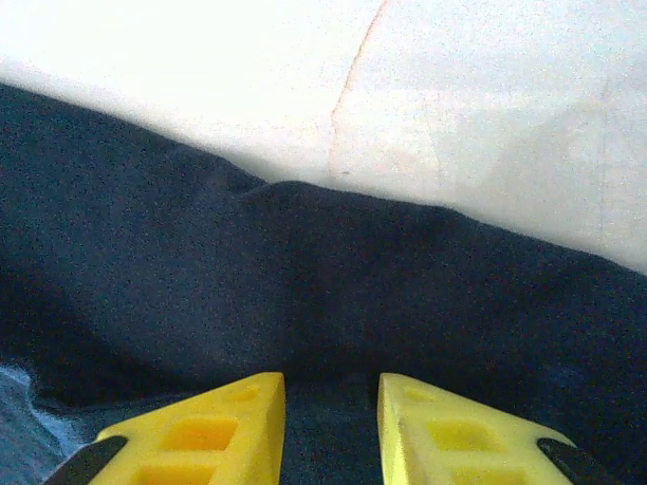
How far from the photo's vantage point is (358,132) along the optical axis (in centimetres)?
10.2

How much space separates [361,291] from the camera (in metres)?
0.10

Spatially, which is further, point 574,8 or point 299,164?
point 299,164

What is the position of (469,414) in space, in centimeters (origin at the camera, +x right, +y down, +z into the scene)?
(2.5, 3.0, 7.1)

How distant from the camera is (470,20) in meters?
0.09

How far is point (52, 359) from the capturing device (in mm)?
121

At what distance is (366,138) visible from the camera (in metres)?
0.10

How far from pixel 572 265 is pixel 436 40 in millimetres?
58

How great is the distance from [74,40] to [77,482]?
129mm

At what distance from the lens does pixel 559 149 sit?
8.8 centimetres

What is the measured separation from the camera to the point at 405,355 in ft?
0.32

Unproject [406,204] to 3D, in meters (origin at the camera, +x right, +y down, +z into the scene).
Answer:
(0.020, -0.009, 0.098)

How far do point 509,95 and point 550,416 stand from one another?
0.07 metres

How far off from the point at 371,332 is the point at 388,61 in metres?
0.06

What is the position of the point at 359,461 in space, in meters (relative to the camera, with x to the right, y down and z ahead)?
(0.010, 0.057, 0.107)

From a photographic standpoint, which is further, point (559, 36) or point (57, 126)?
point (57, 126)

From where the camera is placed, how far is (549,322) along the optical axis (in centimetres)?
8.9

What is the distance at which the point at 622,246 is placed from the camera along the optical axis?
0.09m

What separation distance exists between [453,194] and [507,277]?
0.02 meters

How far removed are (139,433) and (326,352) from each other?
4.9 cm

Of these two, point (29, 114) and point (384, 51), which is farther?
point (29, 114)
